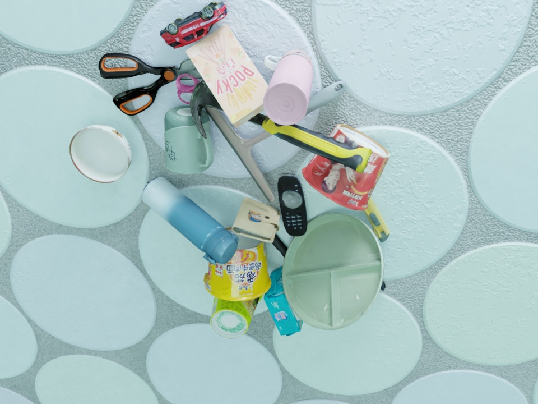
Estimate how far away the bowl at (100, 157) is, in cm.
98.7
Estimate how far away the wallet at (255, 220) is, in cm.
100.2
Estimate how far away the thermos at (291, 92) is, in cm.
81.5
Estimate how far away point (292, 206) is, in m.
1.019
